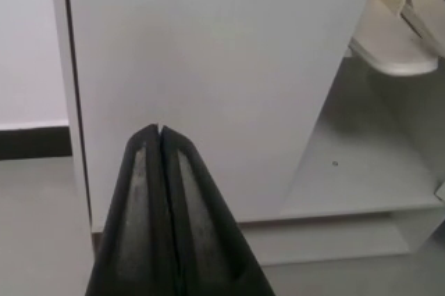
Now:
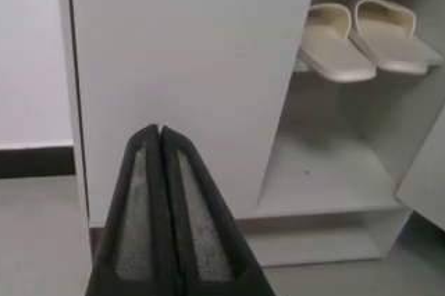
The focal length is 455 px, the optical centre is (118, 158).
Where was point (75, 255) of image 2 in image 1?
[76, 250]
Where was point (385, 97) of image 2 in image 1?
[432, 79]
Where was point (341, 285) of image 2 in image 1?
[365, 284]
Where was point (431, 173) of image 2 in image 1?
out of view
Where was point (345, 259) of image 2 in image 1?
[371, 254]
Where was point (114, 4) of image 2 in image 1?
out of view
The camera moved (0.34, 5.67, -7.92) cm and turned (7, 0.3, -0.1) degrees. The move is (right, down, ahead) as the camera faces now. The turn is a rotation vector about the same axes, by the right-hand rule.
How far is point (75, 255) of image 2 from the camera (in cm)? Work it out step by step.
Same point in image 1: (76, 250)
Lens distortion: small
Corrected for the turn = (76, 250) rotated by (-7, -0.3, 0.1) degrees = (72, 310)
Disparity in y = 310 - 255 = 55 px
Pixels from centre = 310 - 158 = 152 px
Depth = (focal length * move down - pixels from centre * move ahead) / disparity = (455 * 5.67 - 152 * (-7.92)) / 55 = (2579.85 - (-1203.84)) / 55 = 3783.69 / 55 = 68.8 cm
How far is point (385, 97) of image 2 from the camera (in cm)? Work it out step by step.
Same point in image 1: (432, 79)
Lens distortion: too large to triangulate
Depth: about 63.3 cm
